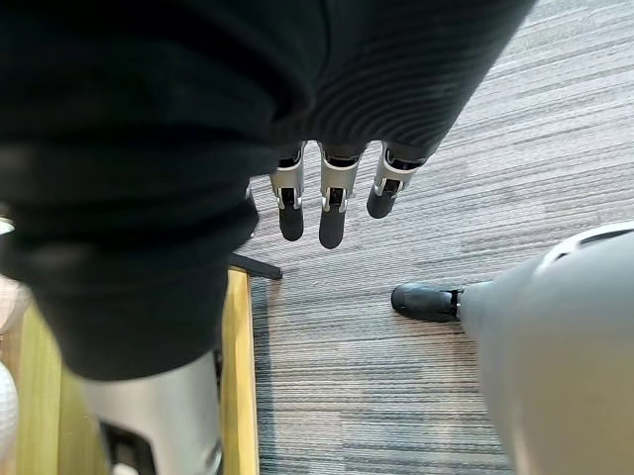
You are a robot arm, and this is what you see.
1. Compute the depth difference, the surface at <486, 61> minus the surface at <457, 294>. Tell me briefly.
About -416 millimeters.
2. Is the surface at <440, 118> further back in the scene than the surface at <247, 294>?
No
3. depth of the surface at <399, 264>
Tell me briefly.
537 millimeters from the camera.
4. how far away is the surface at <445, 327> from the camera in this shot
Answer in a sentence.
It's roughly 497 millimeters from the lens.
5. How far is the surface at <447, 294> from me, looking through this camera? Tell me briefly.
475 millimeters.
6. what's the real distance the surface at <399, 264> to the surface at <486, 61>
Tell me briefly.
Close to 504 millimeters.
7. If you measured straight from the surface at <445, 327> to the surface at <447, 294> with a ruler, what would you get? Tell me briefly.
Looks like 62 millimeters.
